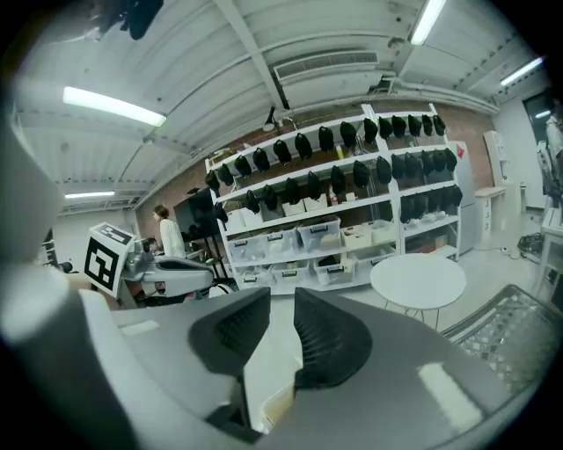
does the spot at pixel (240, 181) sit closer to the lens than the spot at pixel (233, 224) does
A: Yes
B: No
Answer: B
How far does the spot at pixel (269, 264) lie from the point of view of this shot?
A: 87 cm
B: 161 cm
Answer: B
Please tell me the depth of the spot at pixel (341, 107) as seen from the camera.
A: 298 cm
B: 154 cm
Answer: B
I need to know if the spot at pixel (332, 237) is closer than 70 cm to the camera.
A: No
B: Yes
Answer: A
